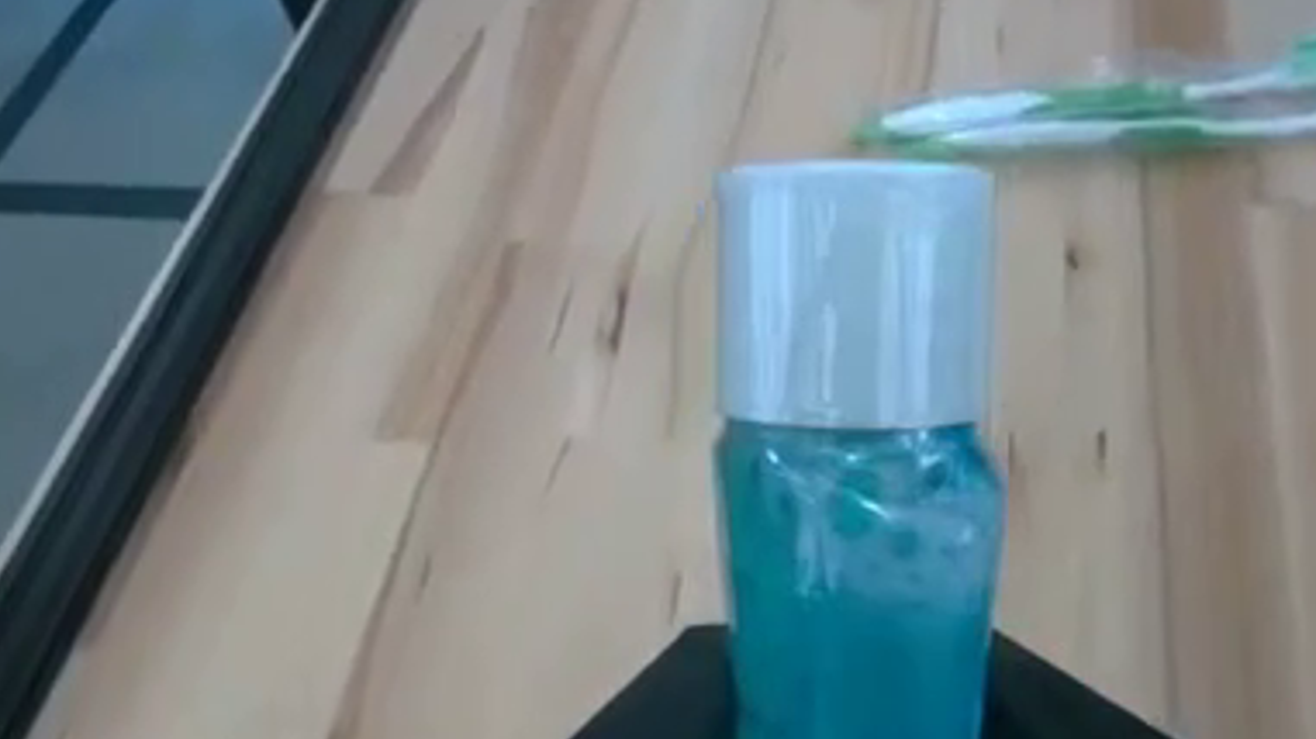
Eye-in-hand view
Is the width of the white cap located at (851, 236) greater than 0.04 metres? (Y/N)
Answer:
N
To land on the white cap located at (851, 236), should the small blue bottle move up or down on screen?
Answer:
up
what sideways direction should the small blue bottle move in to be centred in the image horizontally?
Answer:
left
